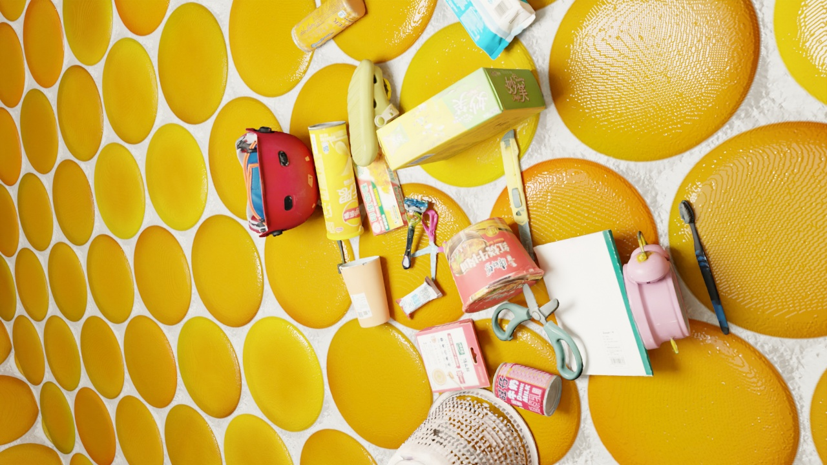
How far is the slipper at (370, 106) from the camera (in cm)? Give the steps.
Opposite edges: (364, 59), (371, 163)
Actual span parallel to the image plane ≈ 18.5 cm
Apparent span = sqrt((371 - 364)^2 + (163 - 59)^2) = 104 px
Focal length ≈ 590 px
Distance from the camera = focal length * actual span / apparent span = 590 * 18.5 / 104 = 105.0 cm
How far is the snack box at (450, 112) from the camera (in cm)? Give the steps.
Opposite edges: (382, 152), (536, 80)
Actual span parallel to the image plane ≈ 25.8 cm
Apparent span = sqrt((536 - 382)^2 + (152 - 80)^2) = 170 px
Distance from the camera = focal length * actual span / apparent span = 590 * 25.8 / 170 = 89.5 cm
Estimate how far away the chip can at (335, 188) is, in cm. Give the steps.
Opposite edges: (326, 122), (346, 239)
Actual span parallel to the image plane ≈ 22.0 cm
Apparent span = sqrt((346 - 326)^2 + (239 - 122)^2) = 119 px
Distance from the camera = focal length * actual span / apparent span = 590 * 22.0 / 119 = 109.1 cm
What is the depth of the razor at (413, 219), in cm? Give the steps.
Opposite edges: (410, 197), (409, 268)
Actual span parallel to the image plane ≈ 12.7 cm
Apparent span = sqrt((410 - 409)^2 + (268 - 197)^2) = 71 px
Distance from the camera = focal length * actual span / apparent span = 590 * 12.7 / 71 = 105.5 cm
